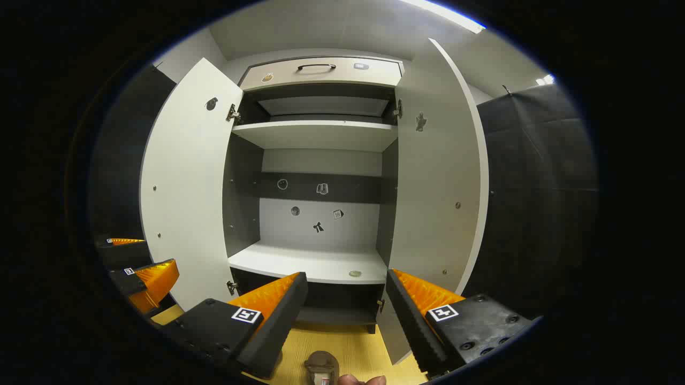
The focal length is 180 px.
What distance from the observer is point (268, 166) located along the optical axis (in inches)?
26.29

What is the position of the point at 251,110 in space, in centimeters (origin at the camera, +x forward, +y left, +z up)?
(45.9, 31.5, 33.5)

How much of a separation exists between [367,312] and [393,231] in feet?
1.108

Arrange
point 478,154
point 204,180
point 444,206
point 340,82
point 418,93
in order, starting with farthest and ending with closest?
point 340,82, point 204,180, point 418,93, point 444,206, point 478,154

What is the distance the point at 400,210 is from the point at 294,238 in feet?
1.566

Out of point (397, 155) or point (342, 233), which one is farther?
point (342, 233)

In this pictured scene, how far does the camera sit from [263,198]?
2.204 feet

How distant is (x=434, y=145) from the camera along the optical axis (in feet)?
0.762

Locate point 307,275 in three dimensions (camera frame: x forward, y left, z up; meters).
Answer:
(0.404, 0.094, -0.238)

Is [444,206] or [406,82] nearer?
[444,206]

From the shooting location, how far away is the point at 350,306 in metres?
0.484

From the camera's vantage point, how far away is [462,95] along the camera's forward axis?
0.138 meters

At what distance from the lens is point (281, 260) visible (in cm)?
48.0

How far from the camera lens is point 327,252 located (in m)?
0.605

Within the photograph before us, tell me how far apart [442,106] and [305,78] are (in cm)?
38.5

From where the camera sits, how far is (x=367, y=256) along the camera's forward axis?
571mm

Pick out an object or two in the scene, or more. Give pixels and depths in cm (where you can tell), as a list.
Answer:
- shoe cabinet [316, 264]: 48.2 cm
- brown shoe [321, 368]

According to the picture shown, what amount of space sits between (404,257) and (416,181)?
18.0 cm
